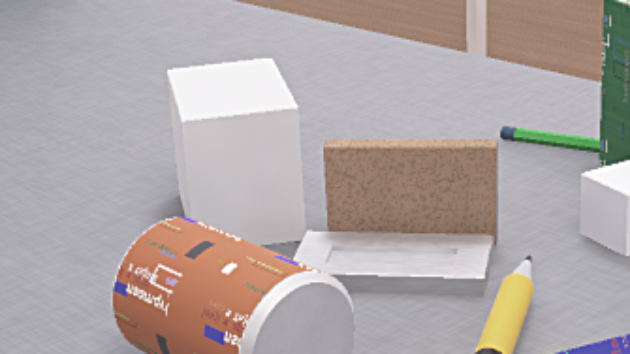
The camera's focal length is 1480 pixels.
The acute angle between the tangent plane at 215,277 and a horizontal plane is 30°.
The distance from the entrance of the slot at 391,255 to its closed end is 0.3 centimeters.
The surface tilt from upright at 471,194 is 0°.
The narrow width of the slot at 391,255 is 2.4 centimeters.
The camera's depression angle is 21°.
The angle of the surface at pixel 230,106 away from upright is 88°.
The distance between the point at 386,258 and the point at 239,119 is 11.9 centimeters.
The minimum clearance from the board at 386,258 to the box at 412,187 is 0.6 centimeters.
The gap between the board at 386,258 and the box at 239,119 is 1.1 centimeters.
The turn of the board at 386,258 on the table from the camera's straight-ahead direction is 78°.
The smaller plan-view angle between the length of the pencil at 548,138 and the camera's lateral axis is 32°.
